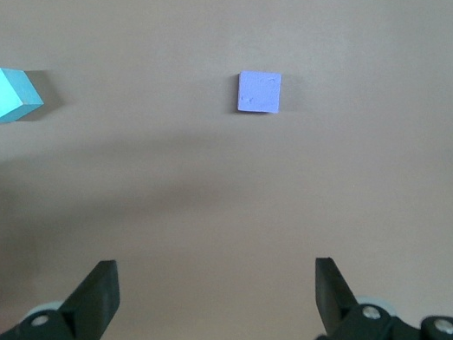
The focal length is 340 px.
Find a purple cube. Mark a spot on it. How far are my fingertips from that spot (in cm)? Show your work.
Where the fingertips would meet: at (218, 263), depth ≈ 16.4 cm
Purple cube: at (258, 92), depth ≈ 50.5 cm
Ahead = object depth - fingertip depth = 50.5 - 16.4 = 34.1 cm
Right of the fingertips ≈ 3.8 cm
Down from the fingertips ≈ -13.3 cm
Distance = √(ahead² + right² + down²) = √(34.1² + 3.8² + (-13.3)²) = 36.8 cm
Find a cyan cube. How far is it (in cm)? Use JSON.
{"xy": [3, 94], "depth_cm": 48.6}
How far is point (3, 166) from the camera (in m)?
0.557
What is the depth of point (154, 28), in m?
0.543
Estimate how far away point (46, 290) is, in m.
0.587
